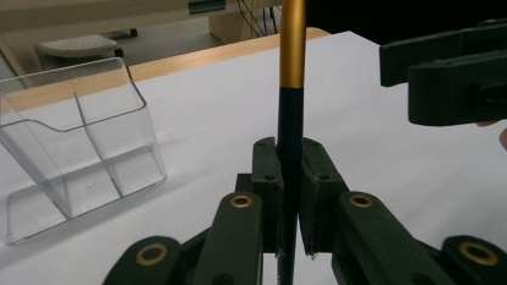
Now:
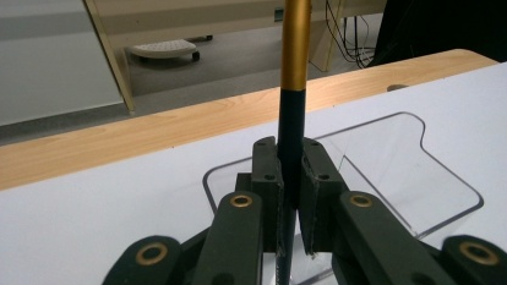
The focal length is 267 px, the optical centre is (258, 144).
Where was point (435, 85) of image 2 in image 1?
[264, 54]
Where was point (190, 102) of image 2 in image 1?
hidden
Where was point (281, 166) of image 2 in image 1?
on the gripper
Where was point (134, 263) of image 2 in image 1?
on the gripper
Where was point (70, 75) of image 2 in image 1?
out of view
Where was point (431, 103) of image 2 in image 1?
[252, 68]
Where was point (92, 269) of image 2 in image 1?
out of view
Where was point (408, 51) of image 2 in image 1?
hidden
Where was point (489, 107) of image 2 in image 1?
hidden
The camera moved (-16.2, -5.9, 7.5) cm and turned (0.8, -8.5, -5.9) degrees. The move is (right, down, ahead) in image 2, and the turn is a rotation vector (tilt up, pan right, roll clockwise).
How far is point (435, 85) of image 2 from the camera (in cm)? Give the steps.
In image 1: (264, 54)
Lens distortion: small
Corrected for the turn = (264, 54) rotated by (-0.8, 8.5, 5.9) degrees = (313, 60)
Shift in x = 313 − 435 = -122 px
Pixels from centre = 313 − 258 = 55 px
Depth = (focal length × move right − pixels from centre × move ahead) ÷ shift = (267 × (-16.2) − 55 × 7.5) ÷ (-122) = (-4325.4 − 412.5) ÷ (-122) = -4737.9 ÷ (-122) = 38.8 cm
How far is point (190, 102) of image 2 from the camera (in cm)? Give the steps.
In image 1: hidden, so can't triangulate
Depth ≈ 138.3 cm
